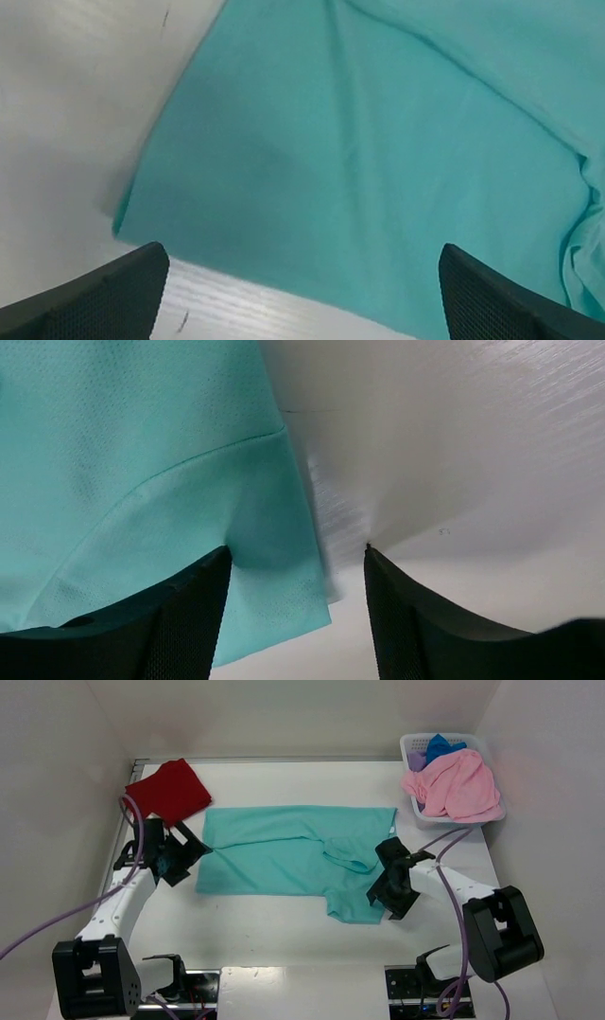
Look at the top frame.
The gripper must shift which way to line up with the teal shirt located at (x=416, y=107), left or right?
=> Right!
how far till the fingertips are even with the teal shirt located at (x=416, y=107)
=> Roughly 5.2 in.
